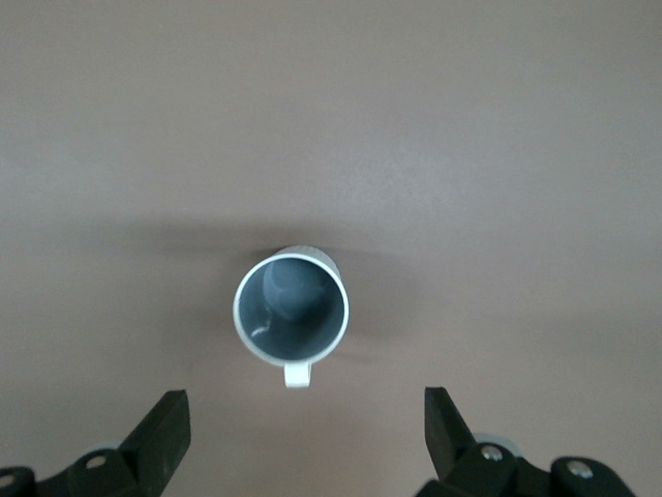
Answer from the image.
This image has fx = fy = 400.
Q: Camera-to-spot at pixel column 162, row 52 range?
A: 353 millimeters
Q: Less than 600 millimeters between the lens and the spot at pixel column 647, row 203? Write 1 for yes and 0 for no.
A: 1
Q: How far does the spot at pixel column 365, row 26 lie from the point of view of this shot?
A: 350 millimeters
Q: Compute the depth difference, the spot at pixel column 538, row 65 minus the spot at pixel column 154, row 470.
A: 232 millimeters
Q: what is distance between the spot at pixel column 541, row 258 and the spot at pixel column 365, row 26
A: 265 millimeters
Q: What is the distance between the camera and the spot at pixel column 541, row 258?
A: 373 millimeters
Q: The spot at pixel column 365, row 432 is how far from the camera?
A: 394 millimeters
